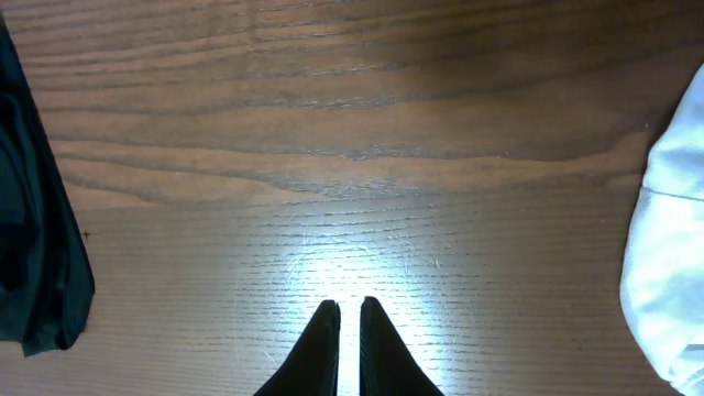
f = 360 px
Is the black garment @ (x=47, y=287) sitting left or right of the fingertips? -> Left.
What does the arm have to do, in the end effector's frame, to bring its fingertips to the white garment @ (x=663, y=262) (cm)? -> 14.3 cm right / 2.3 cm down / 6.3 cm forward.
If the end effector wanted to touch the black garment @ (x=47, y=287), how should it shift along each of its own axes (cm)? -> 20.3 cm left / 8.3 cm down / 11.7 cm forward.
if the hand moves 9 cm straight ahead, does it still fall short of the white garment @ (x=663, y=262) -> No.
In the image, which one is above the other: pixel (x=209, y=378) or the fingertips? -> The fingertips.
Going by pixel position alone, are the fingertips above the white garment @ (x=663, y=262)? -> No.
